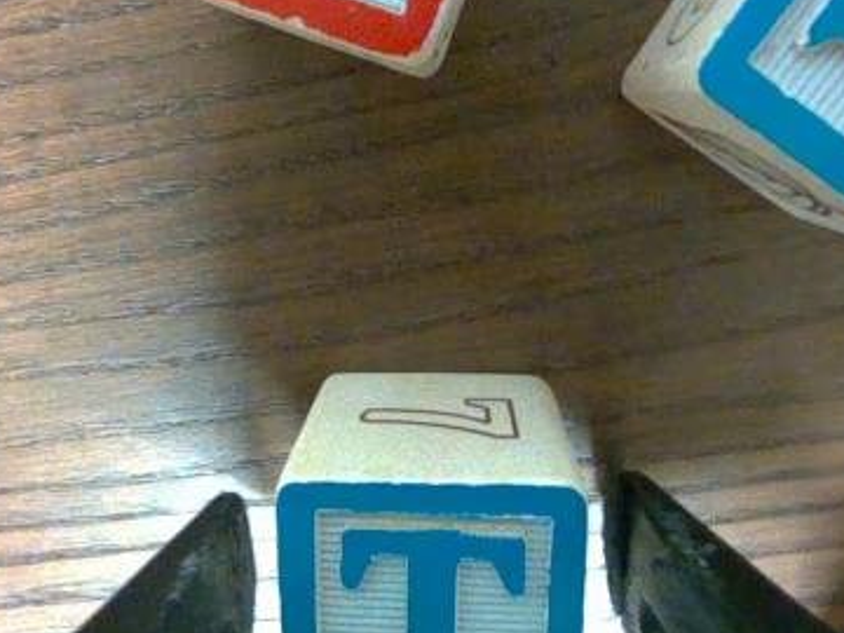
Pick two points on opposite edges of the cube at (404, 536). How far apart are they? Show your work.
True size ≈ 2.9 cm
Edges: (280, 536), (584, 536)
Size in the image = 584 - 280 = 304 px
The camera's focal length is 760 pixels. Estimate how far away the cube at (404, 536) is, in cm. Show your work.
Depth = focal length · true size / size in the image = 760 · 2.9 / 304 = 7.2 cm
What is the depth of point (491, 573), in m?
0.073
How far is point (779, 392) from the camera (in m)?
0.099
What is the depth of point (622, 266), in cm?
9.7
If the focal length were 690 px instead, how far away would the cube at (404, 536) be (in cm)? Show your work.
Depth = focal length · true size / size in the image = 690 · 2.9 / 304 = 6.6 cm
